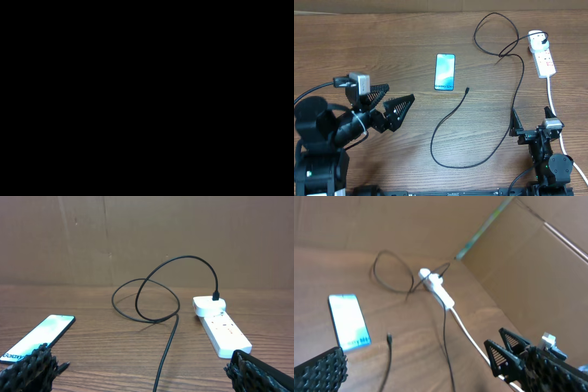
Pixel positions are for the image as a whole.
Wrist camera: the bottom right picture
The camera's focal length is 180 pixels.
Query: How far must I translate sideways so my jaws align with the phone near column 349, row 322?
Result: Left: 207mm
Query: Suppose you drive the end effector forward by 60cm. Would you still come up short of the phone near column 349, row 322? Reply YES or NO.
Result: NO
